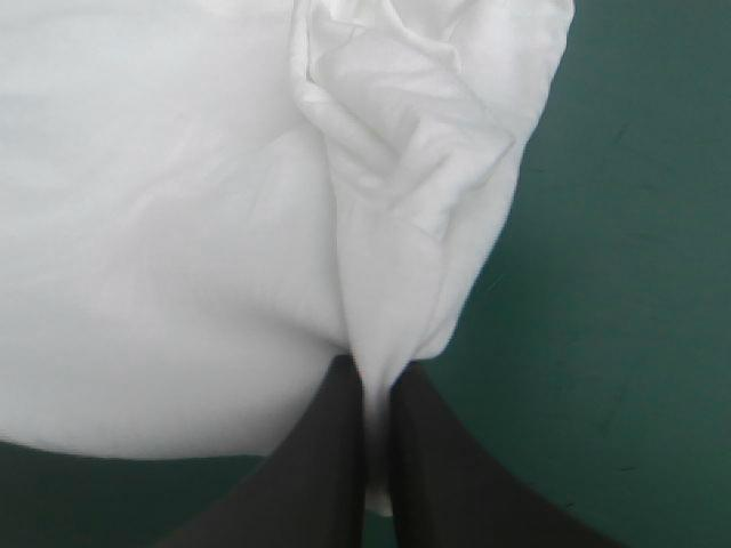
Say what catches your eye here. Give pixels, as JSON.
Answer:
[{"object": "T-shirt", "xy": [150, 228]}]

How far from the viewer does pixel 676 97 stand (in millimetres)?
242

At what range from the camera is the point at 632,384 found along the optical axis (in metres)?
0.257

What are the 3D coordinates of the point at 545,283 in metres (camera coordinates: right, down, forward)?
(0.083, 0.017, 0.260)

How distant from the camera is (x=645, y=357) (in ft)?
0.838

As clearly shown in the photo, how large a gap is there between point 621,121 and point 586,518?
18.3 cm

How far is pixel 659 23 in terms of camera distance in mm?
241

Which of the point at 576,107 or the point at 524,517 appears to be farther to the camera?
the point at 576,107

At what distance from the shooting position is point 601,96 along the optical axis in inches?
9.75

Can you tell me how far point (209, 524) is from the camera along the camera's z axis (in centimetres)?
6.4

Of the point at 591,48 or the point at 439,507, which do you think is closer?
the point at 439,507

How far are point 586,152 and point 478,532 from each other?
22.1 cm

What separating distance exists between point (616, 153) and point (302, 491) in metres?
0.225

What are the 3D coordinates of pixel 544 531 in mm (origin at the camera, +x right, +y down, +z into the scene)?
(19, 30, 61)

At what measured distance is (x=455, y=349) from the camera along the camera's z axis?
27.0cm

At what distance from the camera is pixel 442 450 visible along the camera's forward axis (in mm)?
81

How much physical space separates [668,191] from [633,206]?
0.050ft
